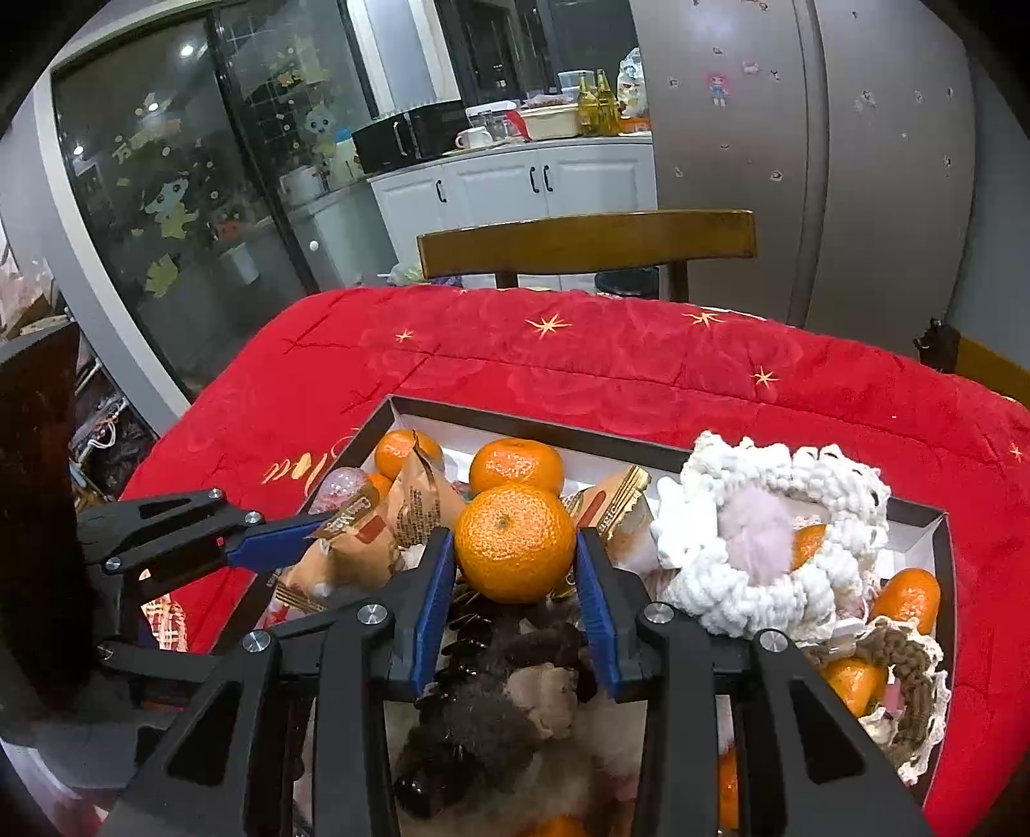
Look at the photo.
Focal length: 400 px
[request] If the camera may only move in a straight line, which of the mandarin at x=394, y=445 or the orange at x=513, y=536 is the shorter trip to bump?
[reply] the orange
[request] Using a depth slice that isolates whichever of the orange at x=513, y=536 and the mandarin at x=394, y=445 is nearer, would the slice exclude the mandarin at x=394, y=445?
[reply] yes
